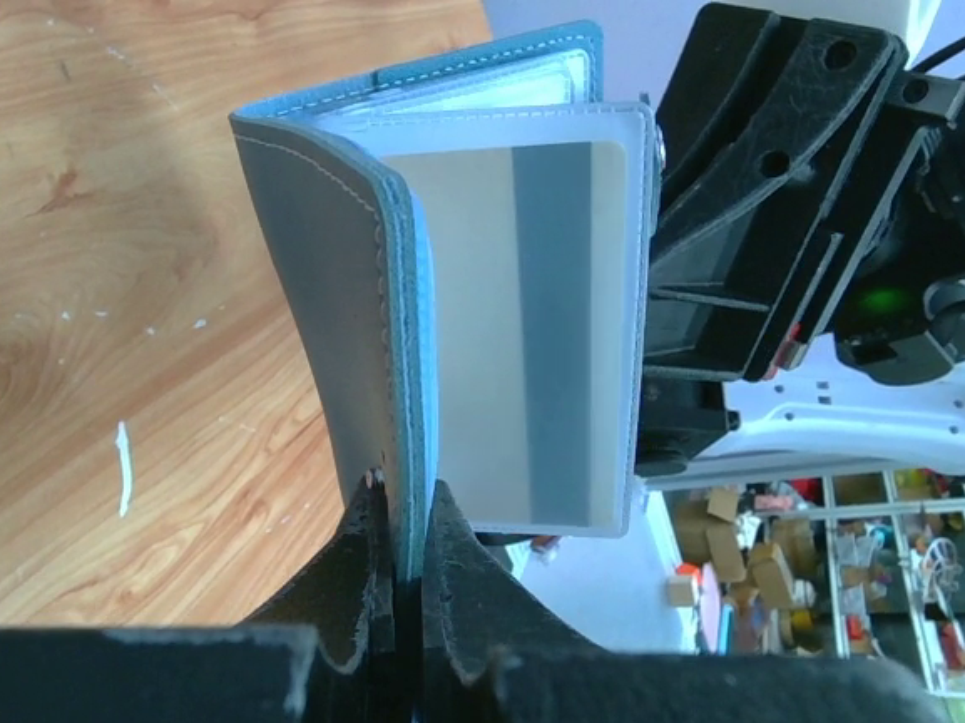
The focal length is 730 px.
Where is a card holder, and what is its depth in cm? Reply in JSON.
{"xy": [454, 179], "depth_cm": 12.6}
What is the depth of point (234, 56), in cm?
34.3
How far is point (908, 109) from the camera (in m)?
0.194
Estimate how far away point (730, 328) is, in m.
0.221
